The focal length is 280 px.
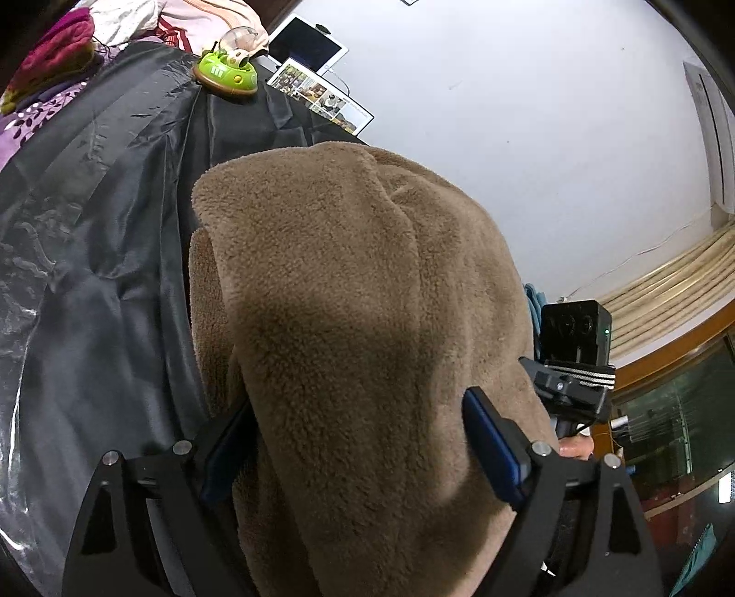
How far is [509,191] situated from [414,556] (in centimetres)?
117.0

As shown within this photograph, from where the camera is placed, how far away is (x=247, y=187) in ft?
0.305

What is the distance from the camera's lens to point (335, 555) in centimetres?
7.0

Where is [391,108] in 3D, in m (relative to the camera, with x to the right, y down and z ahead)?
(0.096, -0.701, 0.770)

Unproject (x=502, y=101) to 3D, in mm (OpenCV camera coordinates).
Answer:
(474, -724, 665)

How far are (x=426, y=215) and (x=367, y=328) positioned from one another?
6.4 centimetres

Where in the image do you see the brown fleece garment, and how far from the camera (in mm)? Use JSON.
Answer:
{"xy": [359, 294], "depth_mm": 95}

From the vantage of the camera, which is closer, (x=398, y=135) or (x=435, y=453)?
(x=435, y=453)

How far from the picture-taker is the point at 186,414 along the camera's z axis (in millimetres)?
96

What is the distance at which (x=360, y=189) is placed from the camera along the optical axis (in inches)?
4.44

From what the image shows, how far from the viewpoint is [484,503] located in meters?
0.087

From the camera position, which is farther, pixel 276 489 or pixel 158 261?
pixel 158 261

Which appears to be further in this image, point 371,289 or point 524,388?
point 524,388

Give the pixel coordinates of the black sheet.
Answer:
[101, 276]

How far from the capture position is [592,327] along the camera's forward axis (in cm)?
18.6

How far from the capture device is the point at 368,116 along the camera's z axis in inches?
24.08

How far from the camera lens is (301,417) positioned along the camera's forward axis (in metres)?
0.080

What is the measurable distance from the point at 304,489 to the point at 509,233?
1.262m

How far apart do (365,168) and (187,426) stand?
0.138m
